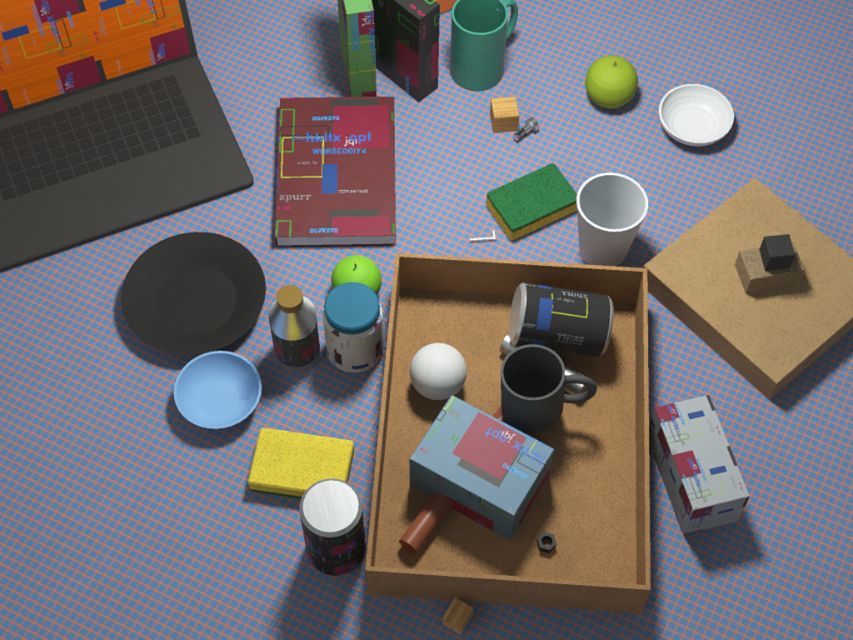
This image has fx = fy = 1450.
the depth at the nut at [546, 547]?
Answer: ~1.60 m.
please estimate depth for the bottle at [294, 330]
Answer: ~1.65 m.
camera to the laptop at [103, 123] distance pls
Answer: ~1.90 m.
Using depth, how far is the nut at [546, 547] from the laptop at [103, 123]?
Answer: ~0.81 m.
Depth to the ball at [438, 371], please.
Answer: ~1.66 m.
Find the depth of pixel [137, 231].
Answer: ~1.83 m.
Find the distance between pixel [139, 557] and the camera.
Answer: ~1.61 m.
